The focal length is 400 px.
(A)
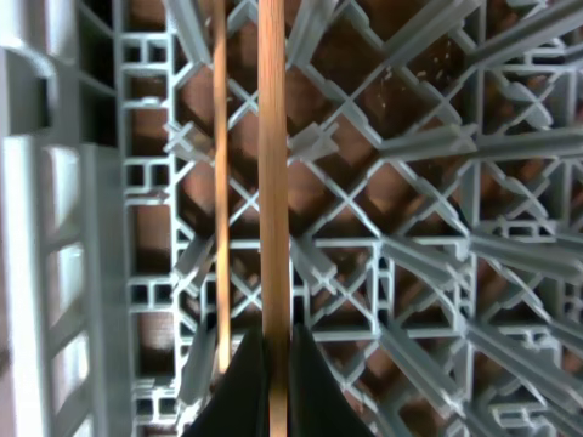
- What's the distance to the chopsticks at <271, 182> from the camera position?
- 8.5 cm.
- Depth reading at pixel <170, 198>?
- 21.6 cm.
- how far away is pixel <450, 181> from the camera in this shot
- 23.0 cm.
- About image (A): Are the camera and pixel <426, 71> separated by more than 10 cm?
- Yes.
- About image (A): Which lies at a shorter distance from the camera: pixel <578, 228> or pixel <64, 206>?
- Pixel <64, 206>.
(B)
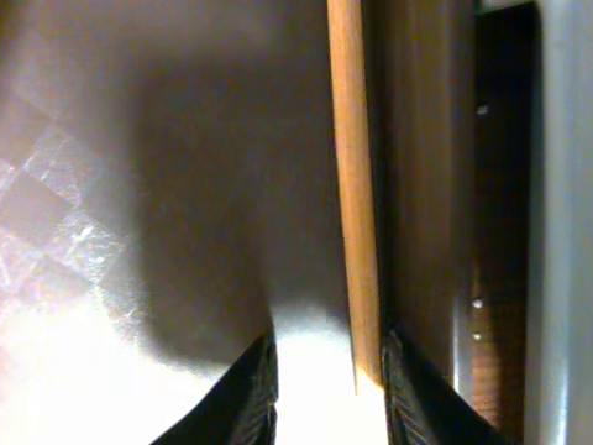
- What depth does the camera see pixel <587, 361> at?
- 8.5 cm.
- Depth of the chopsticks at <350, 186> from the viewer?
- 8.6 cm.
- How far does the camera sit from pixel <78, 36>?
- 7.8 cm.
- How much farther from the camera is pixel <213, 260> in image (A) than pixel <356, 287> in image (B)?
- 13.0 cm.
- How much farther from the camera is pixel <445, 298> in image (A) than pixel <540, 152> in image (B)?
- 15.2 cm.
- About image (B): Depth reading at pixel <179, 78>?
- 8.1 cm.
